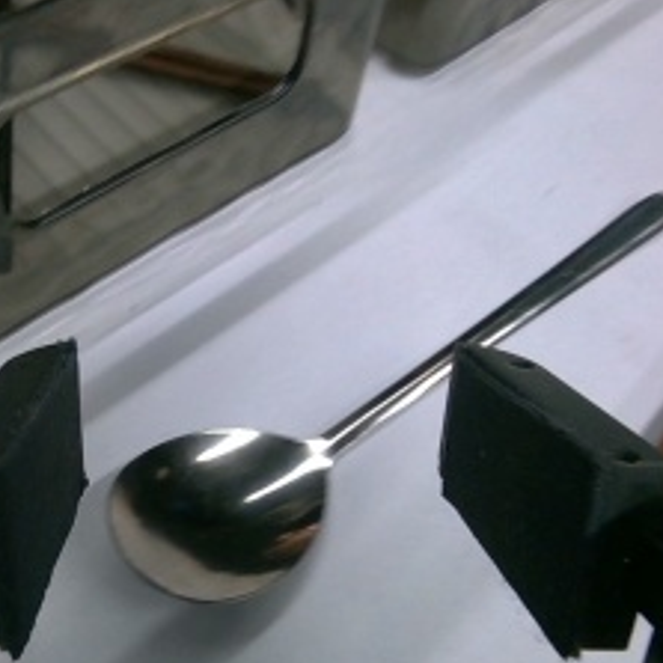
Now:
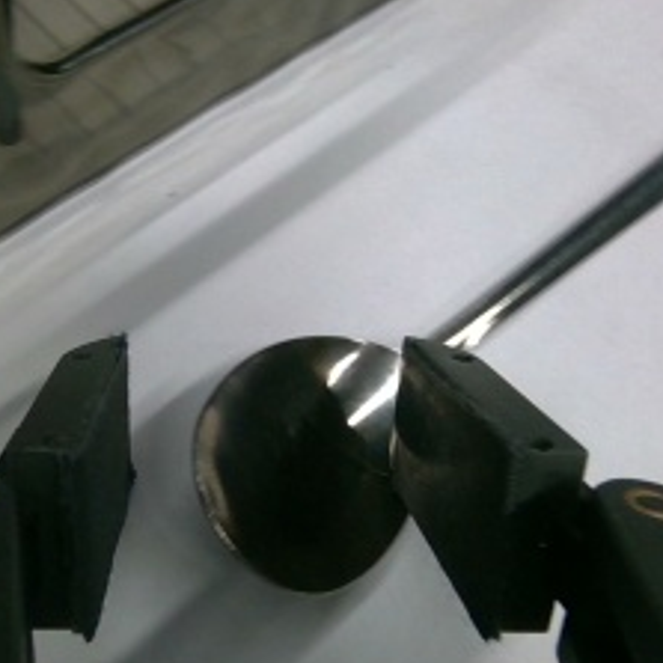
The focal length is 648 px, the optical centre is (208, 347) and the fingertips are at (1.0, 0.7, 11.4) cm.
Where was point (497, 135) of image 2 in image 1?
[402, 261]
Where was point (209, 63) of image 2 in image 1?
[170, 202]
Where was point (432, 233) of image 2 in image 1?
[342, 342]
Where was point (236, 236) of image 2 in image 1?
[183, 342]
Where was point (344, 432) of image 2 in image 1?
[250, 502]
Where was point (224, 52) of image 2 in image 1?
[183, 193]
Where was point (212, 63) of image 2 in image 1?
[173, 202]
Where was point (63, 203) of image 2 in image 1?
[46, 315]
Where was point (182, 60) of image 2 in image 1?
[149, 200]
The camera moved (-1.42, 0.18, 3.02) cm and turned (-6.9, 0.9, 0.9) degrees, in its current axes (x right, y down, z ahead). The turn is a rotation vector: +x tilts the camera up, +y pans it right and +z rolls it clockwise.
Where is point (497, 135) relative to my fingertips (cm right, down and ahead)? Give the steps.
Same point in image 1: (402, 261)
Lens distortion: small
Without the rotation = (402, 261) rotated by (6.9, -0.9, -0.9) degrees = (393, 177)
Parallax in x = 393 - 497 = -104 px
Pixels from centre = 393 - 208 = 185 px
Depth = (focal length · move right - pixels from centre · move ahead) / parallax = (648 · (-1.42) - 185 · 3.02) / (-104) = (-920.16 - 558.7) / (-104) = -1478.86 / (-104) = 14.2 cm
Right of the camera = (x - centre x) · depth / focal length = (497 - 208) · 14.2 / 648 = 6.3 cm
Down from the camera = (y - centre y) · depth / focal length = (135 - 347) · 14.2 / 648 = -4.6 cm
Offset = (right, down, depth) - fingertips = (6.3, -4.6, 14.2) - (1.0, 0.7, 11.4) = (5.3, -5.3, 2.8) cm
Between the fingers? no
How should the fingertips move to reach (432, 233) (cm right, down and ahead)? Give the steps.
Same point in image 1: (342, 342)
Lens distortion: small
Without the rotation = (342, 342) rotated by (6.9, -0.9, -0.9) degrees = (332, 262)
Parallax in x = 332 - 432 = -100 px
Pixels from centre = 332 - 208 = 124 px
Depth = (focal length · move right - pixels from centre · move ahead) / parallax = (648 · (-1.42) - 124 · 3.02) / (-100) = (-920.16 - 374.48) / (-100) = -1294.64 / (-100) = 12.9 cm
Right of the camera = (x - centre x) · depth / focal length = (432 - 208) · 12.9 / 648 = 4.5 cm
Down from the camera = (y - centre y) · depth / focal length = (233 - 347) · 12.9 / 648 = -2.3 cm
Offset = (right, down, depth) - fingertips = (4.5, -2.3, 12.9) - (1.0, 0.7, 11.4) = (3.5, -3.0, 1.5) cm
Between the fingers? no
